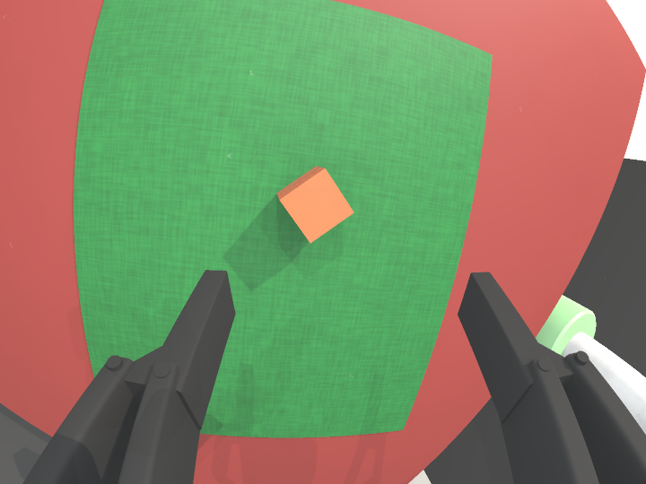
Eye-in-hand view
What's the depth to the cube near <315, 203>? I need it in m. 0.173 m
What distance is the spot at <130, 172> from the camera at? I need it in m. 0.175 m
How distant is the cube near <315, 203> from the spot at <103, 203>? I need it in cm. 13.6 cm
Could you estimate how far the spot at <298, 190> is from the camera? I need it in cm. 17.0 cm
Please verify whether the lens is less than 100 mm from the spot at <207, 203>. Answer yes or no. no
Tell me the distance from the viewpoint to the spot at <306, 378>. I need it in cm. 23.7 cm
